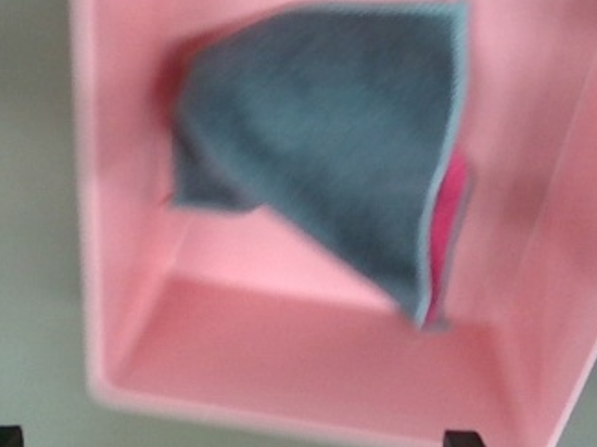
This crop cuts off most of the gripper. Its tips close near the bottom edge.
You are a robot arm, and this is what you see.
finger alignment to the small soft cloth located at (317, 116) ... Right by 2.7 cm / up by 7.3 cm.
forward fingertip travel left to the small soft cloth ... 20.4 cm.
